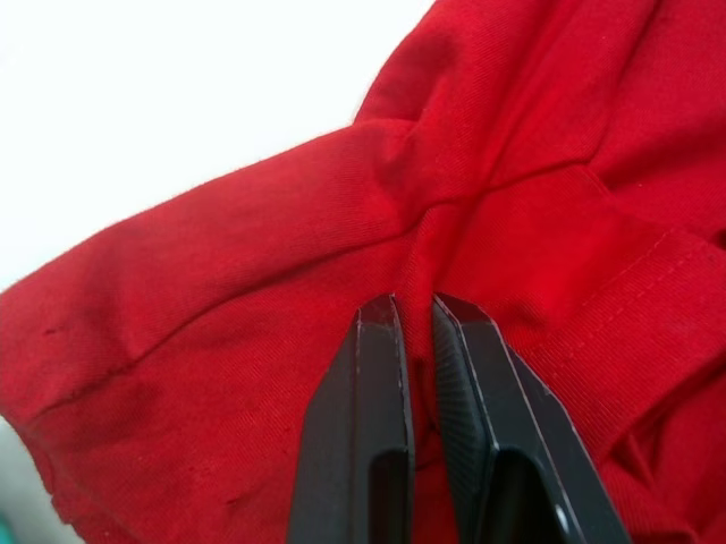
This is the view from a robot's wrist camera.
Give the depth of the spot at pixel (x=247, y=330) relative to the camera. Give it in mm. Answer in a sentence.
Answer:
It's 100 mm away.
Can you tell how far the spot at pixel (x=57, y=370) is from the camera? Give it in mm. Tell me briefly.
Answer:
Maybe 95 mm.
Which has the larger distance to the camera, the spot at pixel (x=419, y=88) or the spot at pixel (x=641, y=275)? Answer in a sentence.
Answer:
That's the spot at pixel (x=419, y=88).
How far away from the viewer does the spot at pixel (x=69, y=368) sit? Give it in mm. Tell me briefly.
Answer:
Looks like 95 mm.
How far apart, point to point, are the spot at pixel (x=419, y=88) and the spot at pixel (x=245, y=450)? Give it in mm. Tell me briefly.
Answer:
Somewhere around 91 mm.
